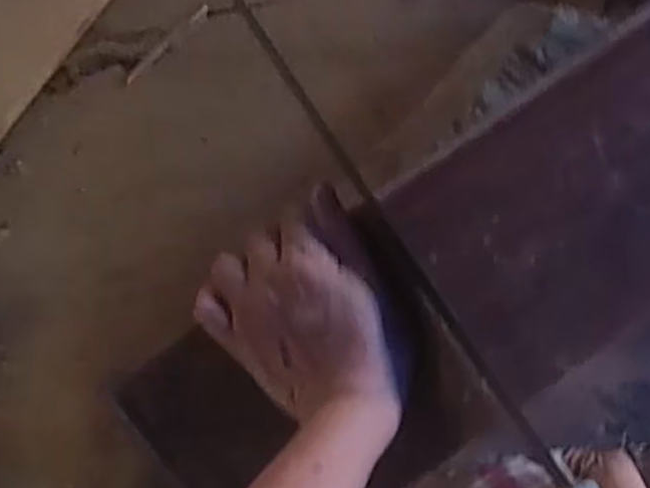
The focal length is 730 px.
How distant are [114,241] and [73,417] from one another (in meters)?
0.12

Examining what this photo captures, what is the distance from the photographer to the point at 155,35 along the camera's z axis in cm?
53.2

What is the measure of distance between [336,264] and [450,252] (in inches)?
2.53

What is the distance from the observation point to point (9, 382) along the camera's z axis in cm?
54.2

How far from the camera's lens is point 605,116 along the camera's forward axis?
385 millimetres

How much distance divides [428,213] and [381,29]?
172 millimetres

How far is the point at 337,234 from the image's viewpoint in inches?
15.24

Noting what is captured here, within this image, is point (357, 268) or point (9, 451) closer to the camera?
point (357, 268)

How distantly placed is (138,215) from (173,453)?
7.15 inches

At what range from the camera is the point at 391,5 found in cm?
50.7

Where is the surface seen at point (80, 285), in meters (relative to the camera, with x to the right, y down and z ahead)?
(-0.157, 0.029, 0.541)

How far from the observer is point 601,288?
1.263 feet

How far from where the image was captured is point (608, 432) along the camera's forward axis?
18.28 inches

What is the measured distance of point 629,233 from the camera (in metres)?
0.38

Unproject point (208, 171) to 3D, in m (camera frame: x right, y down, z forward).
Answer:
(-0.073, -0.048, 0.525)

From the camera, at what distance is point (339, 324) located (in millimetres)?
366

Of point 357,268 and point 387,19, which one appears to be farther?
point 387,19

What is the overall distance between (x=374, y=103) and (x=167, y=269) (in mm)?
182

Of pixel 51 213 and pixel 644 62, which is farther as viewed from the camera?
pixel 51 213

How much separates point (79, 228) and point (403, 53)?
0.806 ft

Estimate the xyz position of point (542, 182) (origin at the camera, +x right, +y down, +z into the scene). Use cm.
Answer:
(12.0, -3.5, 39.0)
